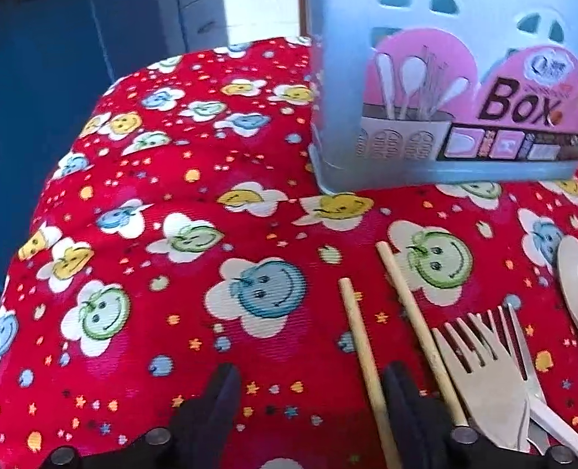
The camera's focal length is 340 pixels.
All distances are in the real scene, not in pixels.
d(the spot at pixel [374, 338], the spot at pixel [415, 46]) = 117 mm.
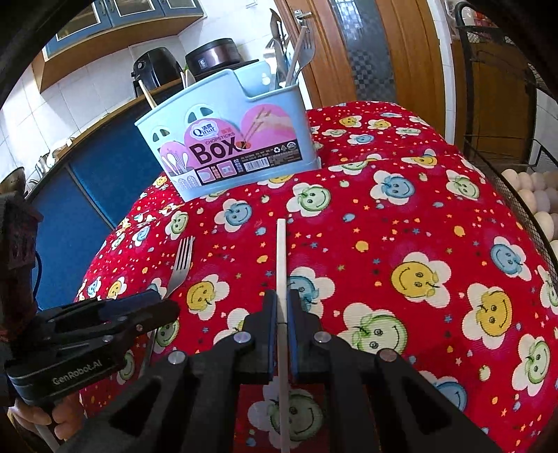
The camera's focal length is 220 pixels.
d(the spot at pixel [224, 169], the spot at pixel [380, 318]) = 206 mm.
